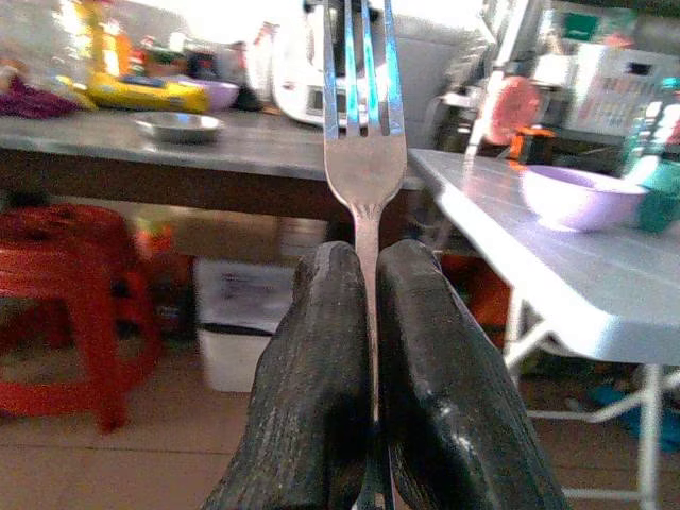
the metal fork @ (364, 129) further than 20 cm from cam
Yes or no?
no
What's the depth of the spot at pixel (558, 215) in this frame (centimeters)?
around 50.4 cm
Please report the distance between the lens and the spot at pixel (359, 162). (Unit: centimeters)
around 11.9 cm
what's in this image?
A black two-finger gripper holds a metal fork upright in a cluttered room with tables, a red stool and purple bowls in the background.
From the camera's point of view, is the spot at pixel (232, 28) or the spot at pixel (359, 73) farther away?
the spot at pixel (232, 28)
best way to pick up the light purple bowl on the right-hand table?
Pinch it by the rim.
